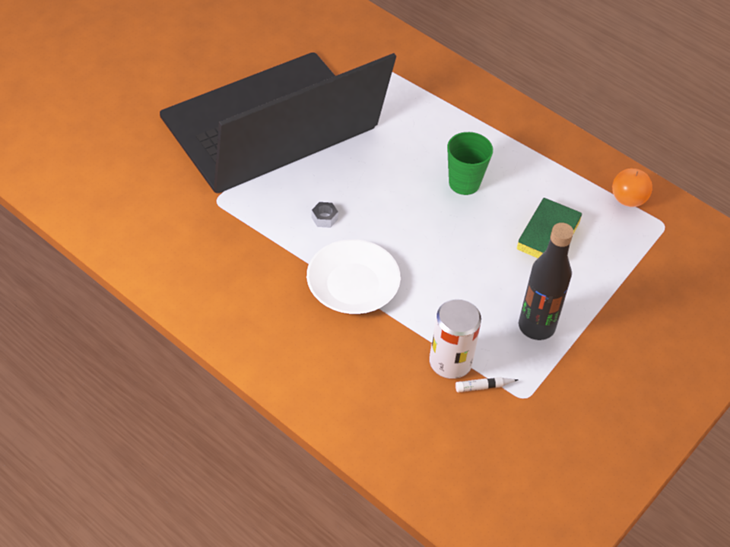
The camera sees the marker at x=483, y=384 at a depth of 1.8 meters.
The bottle at x=547, y=286 lies at roughly 1.8 meters from the camera.
distance from the cup at x=468, y=161 to the bottle at x=547, y=286 is roughly 0.4 meters
Between the cup at x=468, y=161 and the spot at pixel x=672, y=138, the one that comes first in depth is the cup at x=468, y=161.
